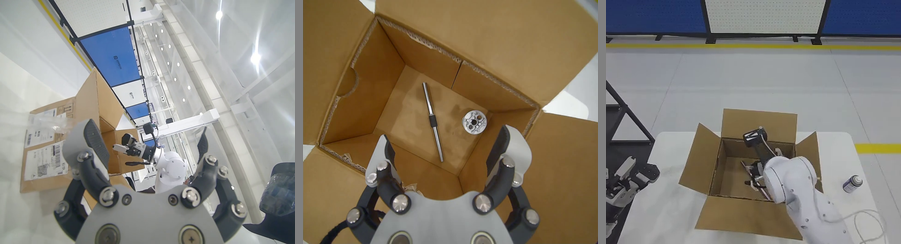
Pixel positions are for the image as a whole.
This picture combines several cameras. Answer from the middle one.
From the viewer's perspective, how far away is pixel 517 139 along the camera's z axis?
86mm

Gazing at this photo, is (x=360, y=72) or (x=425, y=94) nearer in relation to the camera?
(x=360, y=72)

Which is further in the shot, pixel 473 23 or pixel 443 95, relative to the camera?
pixel 443 95

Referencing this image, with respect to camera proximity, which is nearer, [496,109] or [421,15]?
[421,15]

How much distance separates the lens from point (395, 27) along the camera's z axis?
0.158 metres

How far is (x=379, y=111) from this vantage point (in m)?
0.300

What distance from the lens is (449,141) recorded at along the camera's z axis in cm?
32.3

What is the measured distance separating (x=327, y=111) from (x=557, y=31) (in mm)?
336

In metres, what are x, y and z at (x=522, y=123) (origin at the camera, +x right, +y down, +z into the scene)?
(0.135, 0.001, 0.193)

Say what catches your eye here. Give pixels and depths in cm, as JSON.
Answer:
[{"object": "slim metal rod", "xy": [433, 121], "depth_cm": 30.4}, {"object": "round metal disc", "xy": [475, 122], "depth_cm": 27.1}]

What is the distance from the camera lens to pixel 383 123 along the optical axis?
1.034ft

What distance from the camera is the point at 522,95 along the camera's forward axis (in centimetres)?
16.8

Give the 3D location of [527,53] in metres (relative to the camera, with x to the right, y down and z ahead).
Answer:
(0.108, -0.093, 0.137)

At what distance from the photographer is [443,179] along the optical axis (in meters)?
0.277

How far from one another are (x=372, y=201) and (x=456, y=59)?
0.185 metres

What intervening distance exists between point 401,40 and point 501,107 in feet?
0.785

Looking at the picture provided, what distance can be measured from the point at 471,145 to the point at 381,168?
0.271m

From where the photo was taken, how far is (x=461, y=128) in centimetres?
32.2
